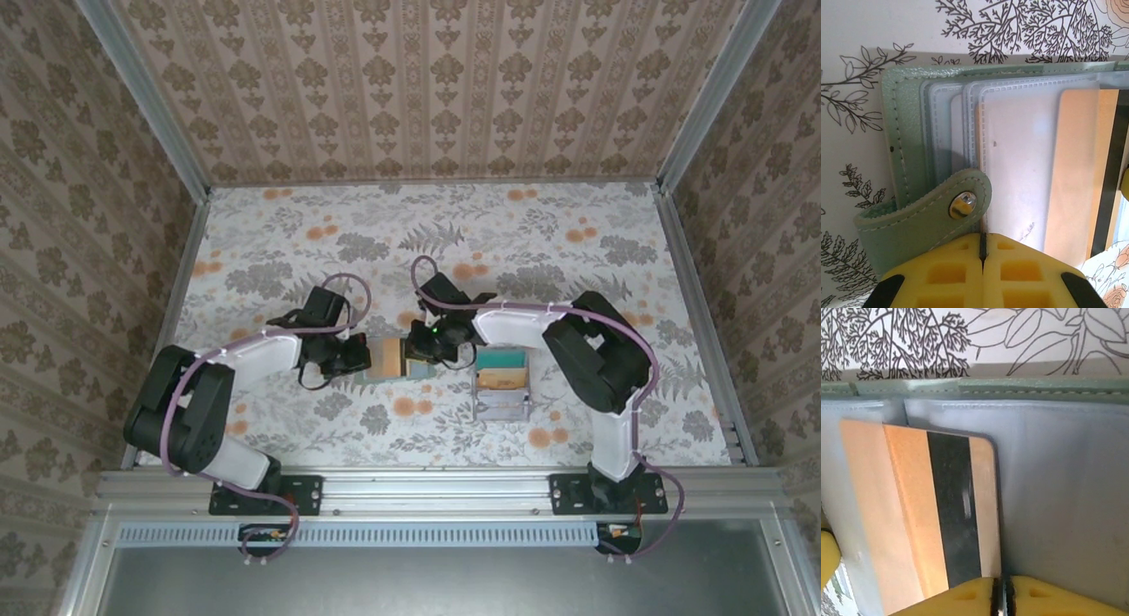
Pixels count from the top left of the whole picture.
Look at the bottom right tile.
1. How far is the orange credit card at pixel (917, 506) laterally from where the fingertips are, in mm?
left: 25 mm
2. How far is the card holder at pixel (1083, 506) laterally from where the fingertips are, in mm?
right: 17 mm
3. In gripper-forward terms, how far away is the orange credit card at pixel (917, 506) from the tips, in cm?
1.7 cm
